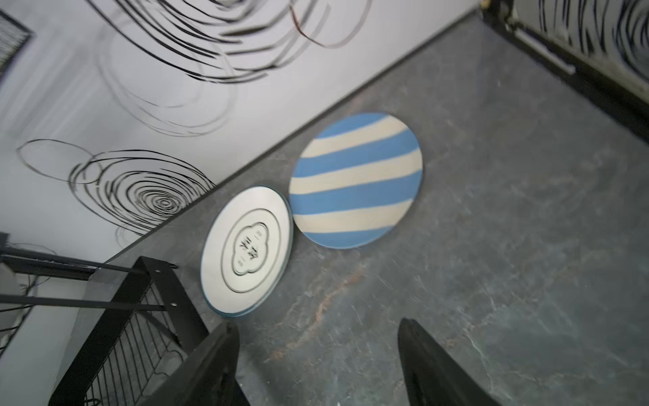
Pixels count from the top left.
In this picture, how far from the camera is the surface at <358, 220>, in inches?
I'd estimate 11.6 inches.
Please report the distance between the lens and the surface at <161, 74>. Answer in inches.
Approximately 14.1 inches.
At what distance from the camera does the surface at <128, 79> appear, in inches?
Roughly 14.0 inches from the viewpoint.
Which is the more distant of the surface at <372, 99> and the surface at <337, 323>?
The surface at <372, 99> is further.
